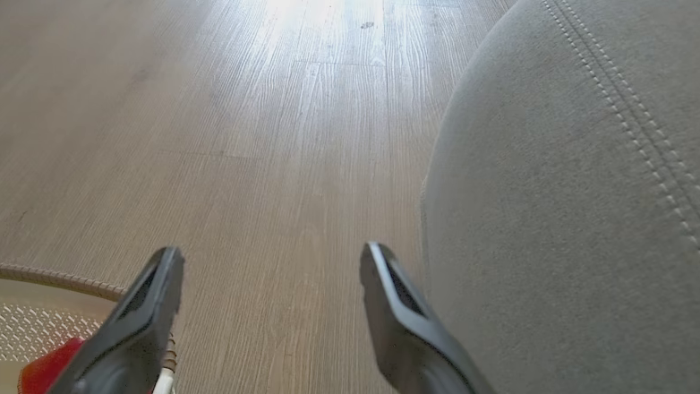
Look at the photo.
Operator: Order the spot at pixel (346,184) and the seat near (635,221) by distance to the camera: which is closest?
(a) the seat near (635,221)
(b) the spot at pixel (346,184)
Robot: a
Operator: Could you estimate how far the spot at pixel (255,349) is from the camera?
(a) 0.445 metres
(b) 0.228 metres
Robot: a
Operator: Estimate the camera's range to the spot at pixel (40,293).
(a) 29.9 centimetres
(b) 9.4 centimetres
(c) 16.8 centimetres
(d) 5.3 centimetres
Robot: a
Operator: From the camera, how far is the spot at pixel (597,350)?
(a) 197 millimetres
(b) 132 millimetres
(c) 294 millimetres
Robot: a
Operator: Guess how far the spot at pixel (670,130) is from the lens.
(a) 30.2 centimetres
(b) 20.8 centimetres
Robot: b
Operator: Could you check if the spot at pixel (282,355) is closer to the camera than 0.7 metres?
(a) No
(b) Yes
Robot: b
